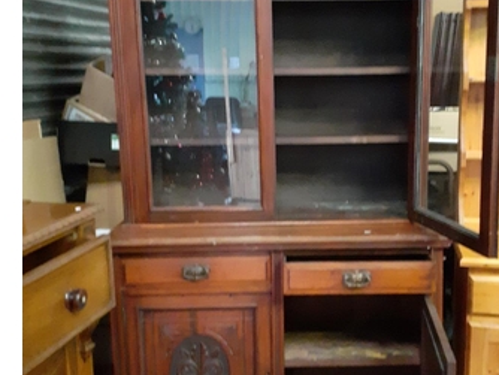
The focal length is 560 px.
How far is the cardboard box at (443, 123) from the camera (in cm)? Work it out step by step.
Edges: (443, 107), (443, 143)
True span ≈ 11.5 cm
Span in the image = 143 - 107 = 36 px
Depth = focal length × true span / span in the image = 560 × 11.5 / 36 = 178.9 cm
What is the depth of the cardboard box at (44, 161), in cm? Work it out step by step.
Edges: (39, 119), (39, 201)
True span ≈ 25.5 cm
Span in the image = 201 - 119 = 82 px
Depth = focal length × true span / span in the image = 560 × 25.5 / 82 = 174.1 cm
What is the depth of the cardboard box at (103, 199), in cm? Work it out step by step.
Edges: (103, 163), (103, 228)
True span ≈ 22.0 cm
Span in the image = 228 - 163 = 65 px
Depth = focal length × true span / span in the image = 560 × 22.0 / 65 = 189.5 cm
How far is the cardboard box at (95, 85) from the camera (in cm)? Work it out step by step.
Edges: (103, 56), (107, 120)
True span ≈ 21.8 cm
Span in the image = √((107 - 103)² + (120 - 56)²) = 64 px
Depth = focal length × true span / span in the image = 560 × 21.8 / 64 = 190.8 cm
